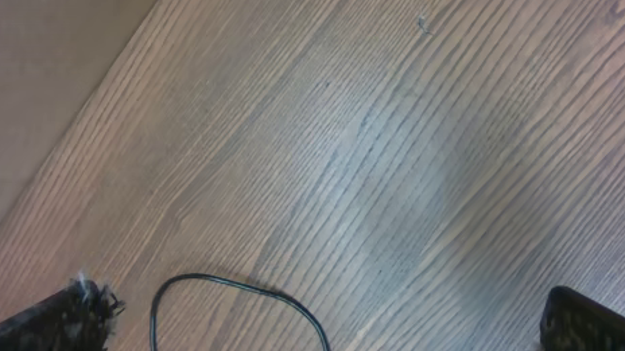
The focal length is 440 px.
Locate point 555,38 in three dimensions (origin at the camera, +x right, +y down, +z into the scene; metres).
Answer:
(0.215, -0.122, 0.369)

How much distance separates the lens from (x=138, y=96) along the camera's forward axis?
46.9cm

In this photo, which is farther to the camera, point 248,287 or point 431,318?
point 248,287

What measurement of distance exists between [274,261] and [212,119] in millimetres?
156

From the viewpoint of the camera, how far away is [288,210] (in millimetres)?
425

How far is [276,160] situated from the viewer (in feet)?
1.406

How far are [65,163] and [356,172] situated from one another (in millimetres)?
322

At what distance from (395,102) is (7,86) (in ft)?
1.165

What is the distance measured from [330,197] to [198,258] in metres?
0.148

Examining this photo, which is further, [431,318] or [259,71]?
[259,71]

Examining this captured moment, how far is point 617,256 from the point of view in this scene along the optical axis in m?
0.354

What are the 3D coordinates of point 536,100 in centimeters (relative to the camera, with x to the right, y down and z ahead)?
(19.8, -6.6, 37.2)

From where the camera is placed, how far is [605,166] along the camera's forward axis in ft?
1.173

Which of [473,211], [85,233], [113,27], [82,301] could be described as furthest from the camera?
[85,233]

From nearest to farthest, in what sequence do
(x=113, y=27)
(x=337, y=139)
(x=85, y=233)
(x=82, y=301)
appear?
(x=82, y=301), (x=337, y=139), (x=113, y=27), (x=85, y=233)

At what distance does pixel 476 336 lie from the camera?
14.99 inches

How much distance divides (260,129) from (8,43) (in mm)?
227

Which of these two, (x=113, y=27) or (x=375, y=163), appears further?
(x=113, y=27)

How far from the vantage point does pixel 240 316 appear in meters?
0.434

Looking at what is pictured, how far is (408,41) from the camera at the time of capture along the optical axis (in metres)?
0.400

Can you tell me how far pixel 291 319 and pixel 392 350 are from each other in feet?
0.317

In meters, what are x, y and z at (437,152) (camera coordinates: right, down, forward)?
(0.113, -0.021, 0.392)

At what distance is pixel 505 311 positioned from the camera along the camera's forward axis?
1.231 feet
